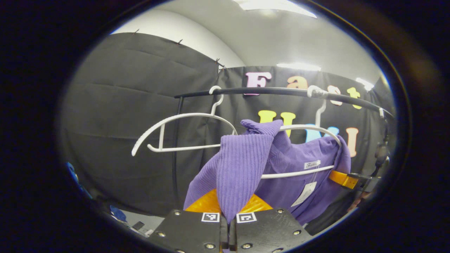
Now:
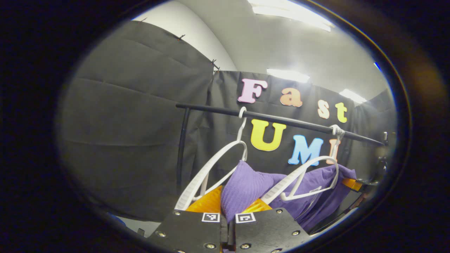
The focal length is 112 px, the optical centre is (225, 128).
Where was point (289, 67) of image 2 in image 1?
[297, 59]
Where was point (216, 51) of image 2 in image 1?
[222, 52]
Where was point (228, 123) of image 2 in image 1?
[235, 117]
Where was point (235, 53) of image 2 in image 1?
[241, 52]
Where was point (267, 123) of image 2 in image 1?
[275, 114]
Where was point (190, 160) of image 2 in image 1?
[198, 154]
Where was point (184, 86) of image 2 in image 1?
[190, 85]
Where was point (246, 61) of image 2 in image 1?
[253, 58]
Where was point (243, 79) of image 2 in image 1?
[247, 73]
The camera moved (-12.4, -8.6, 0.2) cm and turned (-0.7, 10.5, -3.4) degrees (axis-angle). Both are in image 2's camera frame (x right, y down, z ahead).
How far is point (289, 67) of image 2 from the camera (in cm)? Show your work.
Match in image 1: (297, 59)
Lens distortion: too large to triangulate
Depth by eye ≈ 216.0 cm
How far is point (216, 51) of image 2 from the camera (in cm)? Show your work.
Match in image 1: (222, 52)
Lens distortion: too large to triangulate
Depth by eye ≈ 190.3 cm
